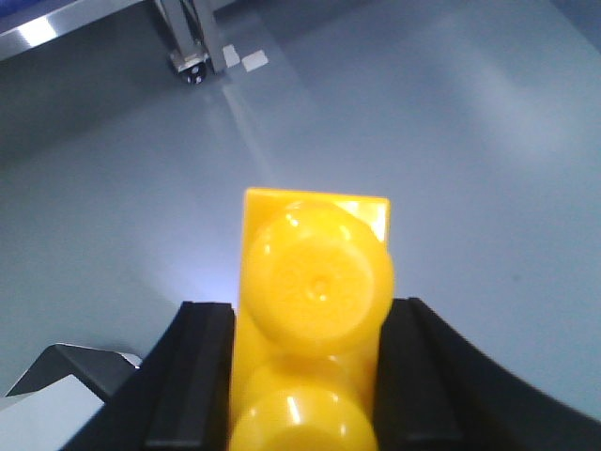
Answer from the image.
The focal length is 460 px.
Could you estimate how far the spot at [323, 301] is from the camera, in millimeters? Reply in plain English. The depth of the spot at [323, 301] is 81 mm.
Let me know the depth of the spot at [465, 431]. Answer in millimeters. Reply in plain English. The depth of the spot at [465, 431] is 82 mm.
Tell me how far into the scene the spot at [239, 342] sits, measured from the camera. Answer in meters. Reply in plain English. From the viewpoint of this photo, the spot at [239, 342] is 0.080 m away.
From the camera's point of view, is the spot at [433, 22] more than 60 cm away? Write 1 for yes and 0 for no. 1
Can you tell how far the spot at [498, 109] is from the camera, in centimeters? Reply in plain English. From the lens, the spot at [498, 109] is about 125.6 cm away.
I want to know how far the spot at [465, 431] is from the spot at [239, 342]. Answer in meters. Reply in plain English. The distance separating the spot at [465, 431] and the spot at [239, 342] is roughly 0.042 m.
